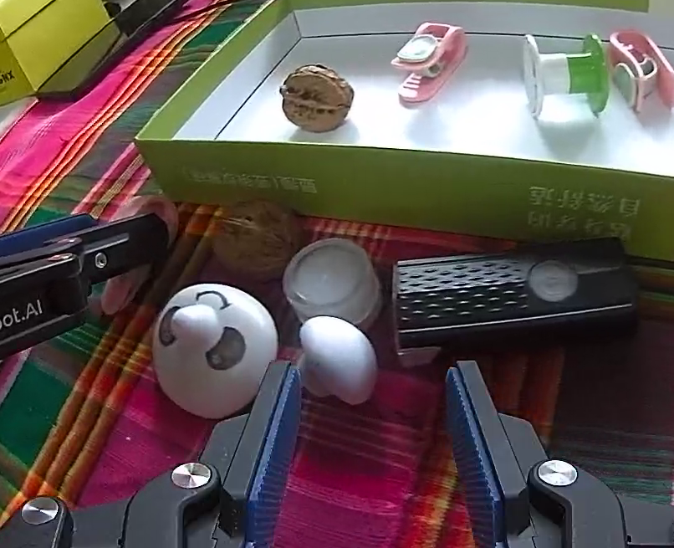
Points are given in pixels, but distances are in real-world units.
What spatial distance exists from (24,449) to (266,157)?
143 mm

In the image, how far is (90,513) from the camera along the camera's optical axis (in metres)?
0.076

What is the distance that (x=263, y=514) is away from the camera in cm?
8.1

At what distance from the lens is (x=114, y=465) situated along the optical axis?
149mm

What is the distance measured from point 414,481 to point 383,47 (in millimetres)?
224

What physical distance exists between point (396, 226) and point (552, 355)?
72 mm

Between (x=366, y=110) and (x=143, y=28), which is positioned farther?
(x=143, y=28)

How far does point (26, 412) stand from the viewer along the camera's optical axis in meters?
0.172

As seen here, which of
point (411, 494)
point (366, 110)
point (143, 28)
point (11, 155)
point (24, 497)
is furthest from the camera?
point (143, 28)

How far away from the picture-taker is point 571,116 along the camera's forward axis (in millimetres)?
192

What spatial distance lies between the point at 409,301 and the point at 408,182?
0.044 m

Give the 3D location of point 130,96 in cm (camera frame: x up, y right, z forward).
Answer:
(12.0, -14.4, 32.0)

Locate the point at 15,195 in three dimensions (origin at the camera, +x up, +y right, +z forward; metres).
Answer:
(0.047, -0.207, 0.282)

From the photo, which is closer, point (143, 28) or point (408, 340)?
point (408, 340)

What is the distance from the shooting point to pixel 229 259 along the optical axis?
0.170 metres

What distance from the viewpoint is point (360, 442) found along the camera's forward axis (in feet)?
0.446

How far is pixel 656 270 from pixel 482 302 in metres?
0.065

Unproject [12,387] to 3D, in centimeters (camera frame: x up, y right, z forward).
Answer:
(-4.9, -13.6, 18.2)

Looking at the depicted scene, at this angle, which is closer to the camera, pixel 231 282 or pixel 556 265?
pixel 556 265

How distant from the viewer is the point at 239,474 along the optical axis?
0.271 feet

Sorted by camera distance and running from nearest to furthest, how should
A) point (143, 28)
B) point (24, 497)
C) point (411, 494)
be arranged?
point (411, 494) < point (24, 497) < point (143, 28)

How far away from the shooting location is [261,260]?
0.545ft

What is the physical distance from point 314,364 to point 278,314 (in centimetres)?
4.3
